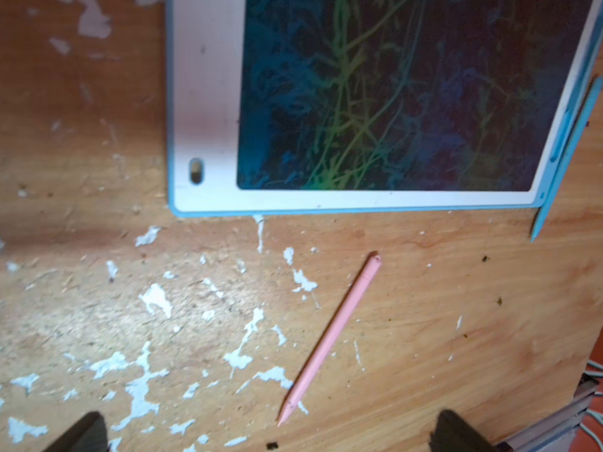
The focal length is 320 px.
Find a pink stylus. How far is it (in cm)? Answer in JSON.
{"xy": [372, 267], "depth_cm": 19.7}
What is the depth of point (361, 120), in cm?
16.3
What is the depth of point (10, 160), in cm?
11.2
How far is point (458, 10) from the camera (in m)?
0.167
